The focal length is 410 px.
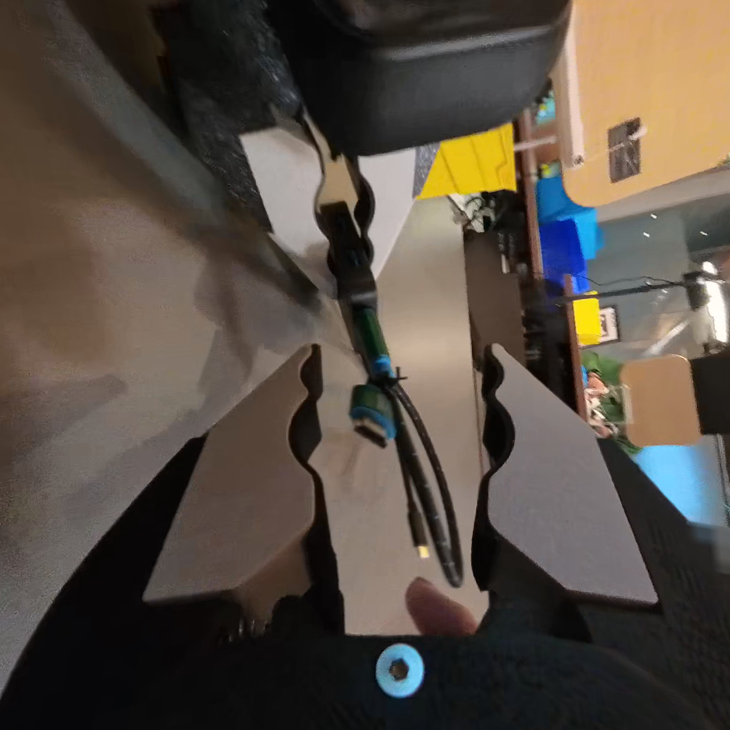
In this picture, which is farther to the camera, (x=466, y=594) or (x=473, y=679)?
(x=466, y=594)

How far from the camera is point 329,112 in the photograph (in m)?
0.066

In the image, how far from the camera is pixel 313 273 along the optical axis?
0.205 meters

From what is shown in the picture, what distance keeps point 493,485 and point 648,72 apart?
0.634m

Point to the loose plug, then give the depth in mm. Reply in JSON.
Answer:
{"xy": [370, 410], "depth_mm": 159}

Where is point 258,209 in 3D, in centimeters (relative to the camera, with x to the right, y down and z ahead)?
(-4.0, -5.9, 16.8)

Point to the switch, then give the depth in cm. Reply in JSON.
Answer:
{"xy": [351, 274], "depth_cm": 18.9}

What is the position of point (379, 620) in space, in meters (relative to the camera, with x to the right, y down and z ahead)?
(0.011, 0.172, 0.270)

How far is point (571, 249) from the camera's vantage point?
179.6cm

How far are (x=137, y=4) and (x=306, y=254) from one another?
10.4 cm

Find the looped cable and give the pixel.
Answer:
(439, 504)

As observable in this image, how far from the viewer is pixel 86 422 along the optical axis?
0.432 feet

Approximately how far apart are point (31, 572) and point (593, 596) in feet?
0.443

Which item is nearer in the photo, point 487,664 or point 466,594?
point 487,664

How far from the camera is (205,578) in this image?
66 mm

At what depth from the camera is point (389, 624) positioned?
0.279 meters

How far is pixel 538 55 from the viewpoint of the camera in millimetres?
61

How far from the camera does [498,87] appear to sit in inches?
2.48

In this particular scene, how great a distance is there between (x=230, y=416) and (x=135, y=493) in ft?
0.210
